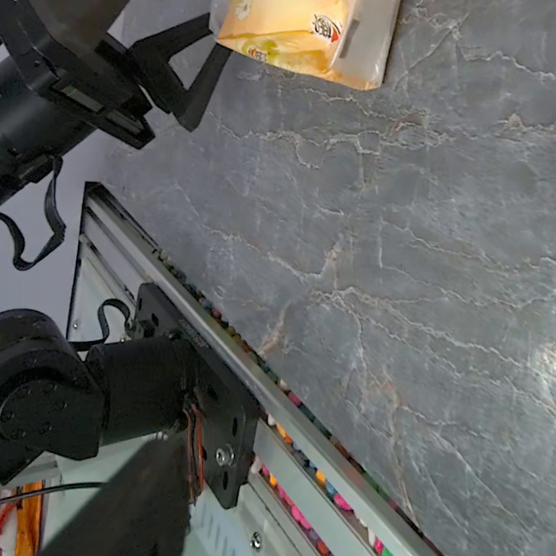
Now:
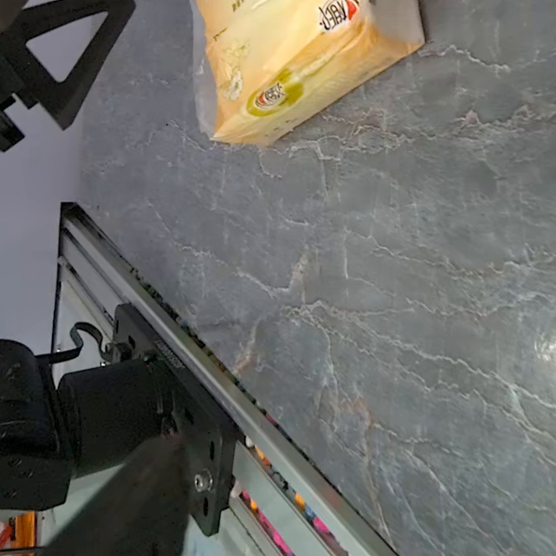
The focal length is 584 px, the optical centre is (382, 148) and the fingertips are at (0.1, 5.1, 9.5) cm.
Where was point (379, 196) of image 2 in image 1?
[417, 190]
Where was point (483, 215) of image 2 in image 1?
[522, 212]
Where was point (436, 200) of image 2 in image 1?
[475, 197]
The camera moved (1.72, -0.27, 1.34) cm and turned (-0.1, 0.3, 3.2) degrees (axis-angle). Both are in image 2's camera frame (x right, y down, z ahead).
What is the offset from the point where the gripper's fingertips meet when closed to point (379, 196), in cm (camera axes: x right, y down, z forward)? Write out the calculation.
In image 1: (417, 190)
Lens distortion: small
Corrected for the turn = (417, 190) rotated by (0.1, -0.3, -3.2) degrees = (416, 187)
Disparity in x = 416 − 379 = 37 px
Pixels from centre = 416 − 382 = 34 px
Depth = (focal length × move right − pixels from centre × move ahead) / disparity = (584 × 1.72 − 34 × 1.34) / 37 = (1004.48 − 45.56) / 37 = 958.92 / 37 = 25.9 cm
Right of the camera = (x − centre x) × depth / focal length = (379 − 382) × 25.9 / 584 = -0.1 cm
Down from the camera = (y − centre y) × depth / focal length = (196 − 148) × 25.9 / 584 = 2.1 cm
Offset = (right, down, depth) − fingertips = (-0.1, 2.1, 25.9) − (0.1, 5.1, 9.5) = (-0.2, -3.0, 16.4) cm
If I closed now, would that point be between the fingertips? no
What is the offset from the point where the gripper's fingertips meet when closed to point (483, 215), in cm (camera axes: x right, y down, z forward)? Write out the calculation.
In image 1: (522, 212)
Lens distortion: small
Corrected for the turn = (522, 212) rotated by (0.1, -0.3, -3.2) degrees = (522, 203)
Disparity in x = 522 − 483 = 39 px
Pixels from centre = 522 − 382 = 140 px
Depth = (focal length × move right − pixels from centre × move ahead) / disparity = (584 × 1.72 − 140 × 1.34) / 39 = (1004.48 − 187.6) / 39 = 816.88 / 39 = 20.9 cm
Right of the camera ≈ 3.6 cm
Down from the camera ≈ 2.2 cm
Offset = (right, down, depth) − fingertips = (3.6, 2.2, 20.9) − (0.1, 5.1, 9.5) = (3.5, -2.9, 11.4) cm
If I closed now, would that point be between the fingertips? no
